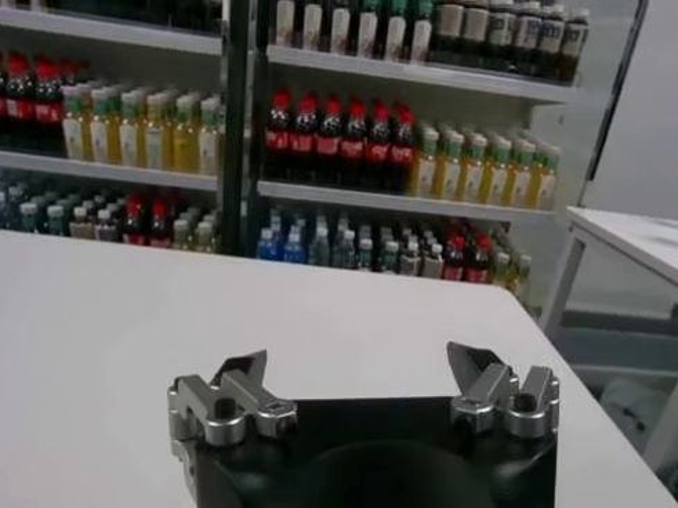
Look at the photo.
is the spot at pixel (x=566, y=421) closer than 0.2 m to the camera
no
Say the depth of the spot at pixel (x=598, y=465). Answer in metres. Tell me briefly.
It's 0.35 m away.
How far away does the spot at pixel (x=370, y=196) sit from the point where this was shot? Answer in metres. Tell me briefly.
Close to 1.27 m.
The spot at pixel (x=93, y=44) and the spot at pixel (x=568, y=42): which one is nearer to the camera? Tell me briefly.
The spot at pixel (x=568, y=42), I think.
